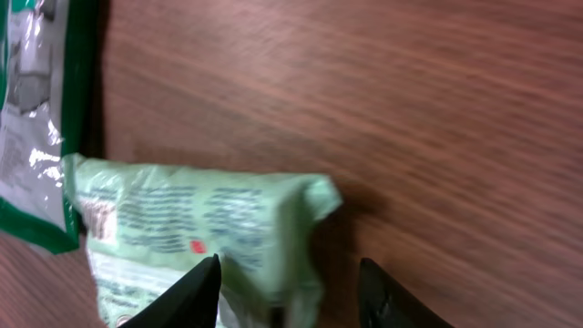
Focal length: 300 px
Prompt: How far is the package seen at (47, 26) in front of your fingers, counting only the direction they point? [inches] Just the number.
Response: 2.9

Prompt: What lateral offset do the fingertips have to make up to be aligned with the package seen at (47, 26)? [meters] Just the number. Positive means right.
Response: -0.109

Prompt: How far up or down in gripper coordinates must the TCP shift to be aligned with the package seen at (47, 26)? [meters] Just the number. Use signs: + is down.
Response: -0.072

